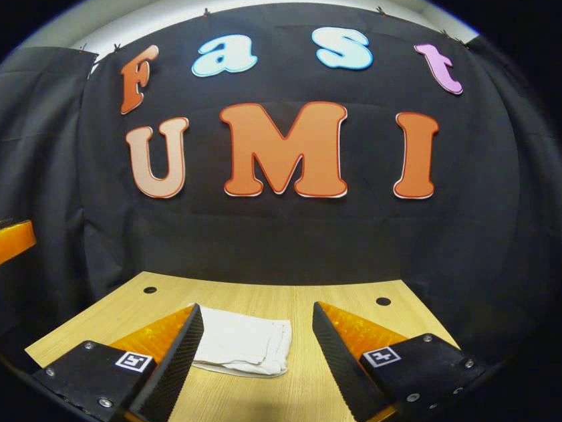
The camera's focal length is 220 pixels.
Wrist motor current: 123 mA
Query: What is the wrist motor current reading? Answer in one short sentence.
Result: The wrist motor current is 123 mA.
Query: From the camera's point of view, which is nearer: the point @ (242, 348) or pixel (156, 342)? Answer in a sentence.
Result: The nearer one is pixel (156, 342).
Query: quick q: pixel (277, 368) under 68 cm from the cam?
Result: Yes
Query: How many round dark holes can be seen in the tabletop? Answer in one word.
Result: Two
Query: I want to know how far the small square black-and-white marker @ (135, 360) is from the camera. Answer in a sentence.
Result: That's 5.3 cm.
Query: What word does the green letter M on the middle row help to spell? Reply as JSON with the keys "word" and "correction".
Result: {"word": "UMI", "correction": "The letter M is orange, not green."}
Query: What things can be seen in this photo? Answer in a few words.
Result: Wooden table, folded cloth, dark curtain, letters, gripper fingers
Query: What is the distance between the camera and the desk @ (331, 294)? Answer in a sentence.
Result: Its depth is about 65.4 cm.
